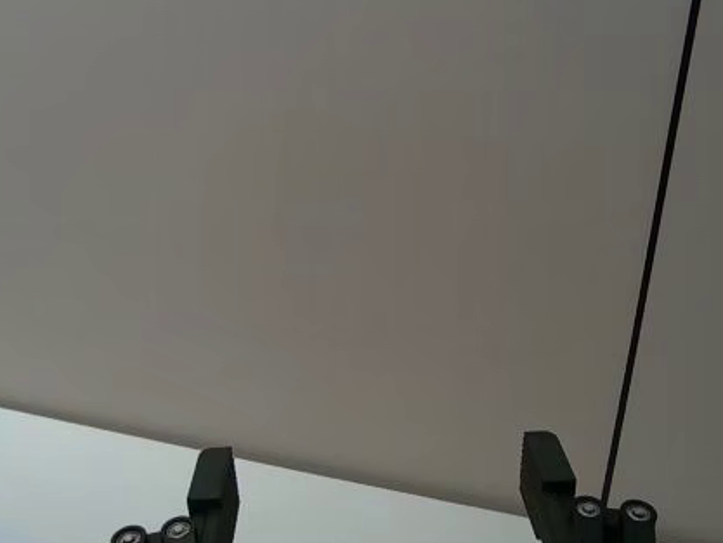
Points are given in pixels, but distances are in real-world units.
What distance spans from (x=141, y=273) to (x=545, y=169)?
30.0 cm

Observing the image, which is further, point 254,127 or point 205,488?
point 254,127

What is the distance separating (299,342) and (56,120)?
239 millimetres

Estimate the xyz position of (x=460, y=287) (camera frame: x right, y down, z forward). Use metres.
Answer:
(0.065, 0.010, 0.449)

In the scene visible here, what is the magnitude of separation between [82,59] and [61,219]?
12.0cm

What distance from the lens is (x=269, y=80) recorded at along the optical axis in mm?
445

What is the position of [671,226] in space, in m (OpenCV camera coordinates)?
(0.185, -0.027, 0.404)

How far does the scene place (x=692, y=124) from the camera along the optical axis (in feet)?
1.271

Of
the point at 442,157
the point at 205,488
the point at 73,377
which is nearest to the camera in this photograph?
the point at 205,488

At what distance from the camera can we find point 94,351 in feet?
1.780

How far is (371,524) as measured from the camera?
0.441 meters

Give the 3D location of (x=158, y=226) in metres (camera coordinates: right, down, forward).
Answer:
(-0.147, -0.033, 0.496)

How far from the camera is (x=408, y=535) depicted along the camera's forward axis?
0.436m

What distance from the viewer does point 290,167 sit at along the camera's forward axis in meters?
0.457

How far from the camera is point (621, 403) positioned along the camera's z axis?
1.445ft

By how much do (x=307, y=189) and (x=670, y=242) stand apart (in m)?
0.230

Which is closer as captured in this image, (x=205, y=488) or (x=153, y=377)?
(x=205, y=488)

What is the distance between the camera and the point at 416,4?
410 mm

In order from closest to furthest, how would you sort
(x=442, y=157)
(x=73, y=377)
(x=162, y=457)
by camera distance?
(x=442, y=157), (x=162, y=457), (x=73, y=377)

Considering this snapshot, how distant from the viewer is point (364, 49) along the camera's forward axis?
42.4 centimetres

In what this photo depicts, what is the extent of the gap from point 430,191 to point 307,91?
0.102 metres

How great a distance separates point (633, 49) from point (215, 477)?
1.124 ft

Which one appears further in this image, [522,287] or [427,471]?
[427,471]
